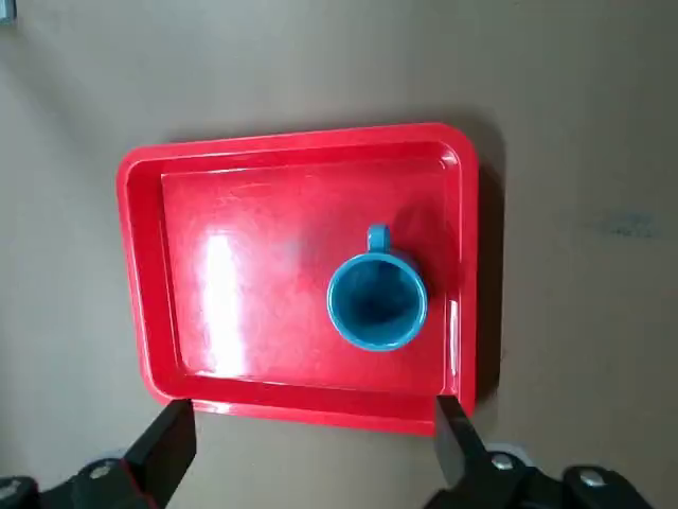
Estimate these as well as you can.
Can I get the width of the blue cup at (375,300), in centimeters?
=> 7.6
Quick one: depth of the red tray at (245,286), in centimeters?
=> 41.1
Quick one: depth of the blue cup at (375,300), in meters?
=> 0.372
